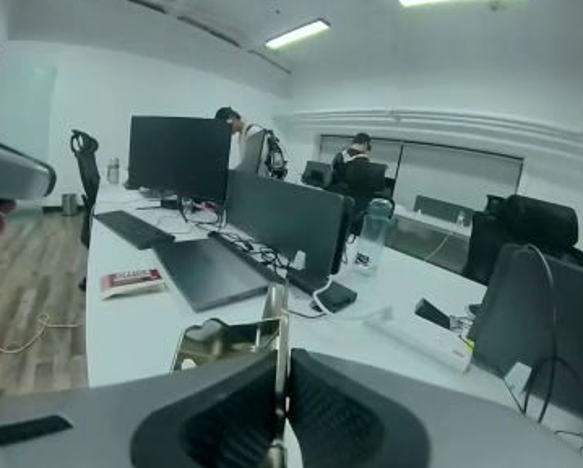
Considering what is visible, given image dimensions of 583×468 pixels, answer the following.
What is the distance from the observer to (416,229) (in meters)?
3.015

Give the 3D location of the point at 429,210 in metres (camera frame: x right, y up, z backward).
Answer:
(1.815, 0.309, -2.963)

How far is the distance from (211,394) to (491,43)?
378.8cm

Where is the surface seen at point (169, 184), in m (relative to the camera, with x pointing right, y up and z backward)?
(-0.587, 0.238, -1.103)

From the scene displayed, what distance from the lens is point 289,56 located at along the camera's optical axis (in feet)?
13.762

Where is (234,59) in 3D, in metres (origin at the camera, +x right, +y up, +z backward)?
(-1.043, 3.174, -3.853)

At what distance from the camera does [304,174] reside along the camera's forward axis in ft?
15.414

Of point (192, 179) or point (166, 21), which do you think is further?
point (166, 21)

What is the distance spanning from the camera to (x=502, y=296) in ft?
1.174

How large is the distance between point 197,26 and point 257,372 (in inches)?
198.45

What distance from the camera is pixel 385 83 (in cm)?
310.5

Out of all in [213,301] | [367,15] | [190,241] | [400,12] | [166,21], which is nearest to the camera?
[213,301]

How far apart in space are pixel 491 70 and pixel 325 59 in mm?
2786

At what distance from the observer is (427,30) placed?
2387mm

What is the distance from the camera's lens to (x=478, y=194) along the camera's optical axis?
2.704 m

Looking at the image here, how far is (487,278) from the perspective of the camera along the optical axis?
0.886 metres

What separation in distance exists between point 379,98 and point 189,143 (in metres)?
3.238

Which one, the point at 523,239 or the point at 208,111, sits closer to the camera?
the point at 523,239

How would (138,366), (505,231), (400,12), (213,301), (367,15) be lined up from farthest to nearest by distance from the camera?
(367,15) > (400,12) > (505,231) > (213,301) > (138,366)

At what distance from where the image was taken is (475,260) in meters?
0.934

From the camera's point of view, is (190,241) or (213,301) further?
(190,241)

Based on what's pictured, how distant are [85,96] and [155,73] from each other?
3.607 feet

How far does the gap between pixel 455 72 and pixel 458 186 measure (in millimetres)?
1475
